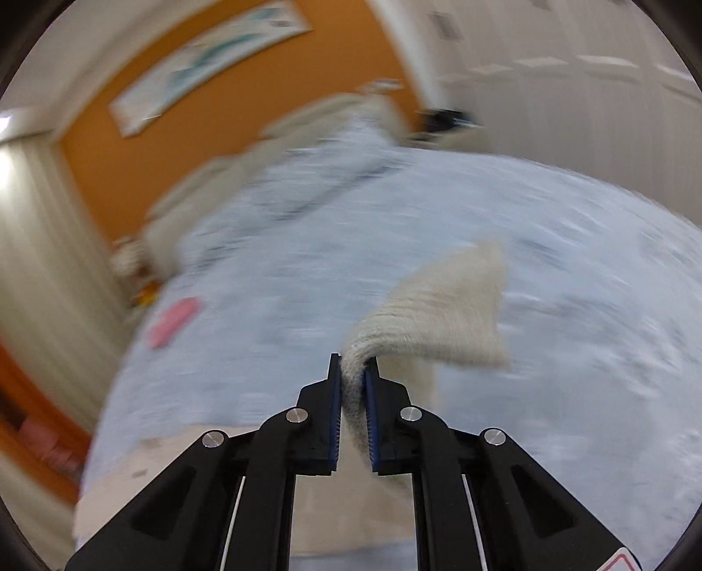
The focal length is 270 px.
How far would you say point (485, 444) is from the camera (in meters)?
0.06

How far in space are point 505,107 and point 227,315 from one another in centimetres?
179.2

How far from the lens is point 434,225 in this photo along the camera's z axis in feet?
1.91

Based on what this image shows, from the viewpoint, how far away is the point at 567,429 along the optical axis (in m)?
0.17

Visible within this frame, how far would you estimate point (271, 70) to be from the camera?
51.17 inches

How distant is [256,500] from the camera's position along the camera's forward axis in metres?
0.05

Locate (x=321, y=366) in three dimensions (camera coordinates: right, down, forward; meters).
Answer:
(-0.046, 0.105, 0.390)

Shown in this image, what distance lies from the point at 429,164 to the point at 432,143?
68.0 cm

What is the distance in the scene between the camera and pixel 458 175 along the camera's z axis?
0.78m

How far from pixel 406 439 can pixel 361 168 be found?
1.22 m

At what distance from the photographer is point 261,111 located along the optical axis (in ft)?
4.66

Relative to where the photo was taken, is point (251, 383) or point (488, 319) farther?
point (251, 383)

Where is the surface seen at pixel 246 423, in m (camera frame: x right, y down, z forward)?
(-0.158, 0.190, 0.354)

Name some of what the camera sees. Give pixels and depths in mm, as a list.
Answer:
- blue-grey duvet [571,264]: 316 mm

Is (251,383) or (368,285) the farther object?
(368,285)

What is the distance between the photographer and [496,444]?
0.204 feet

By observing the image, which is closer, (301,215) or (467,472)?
(467,472)

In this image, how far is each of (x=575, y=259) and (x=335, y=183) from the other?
101.1cm
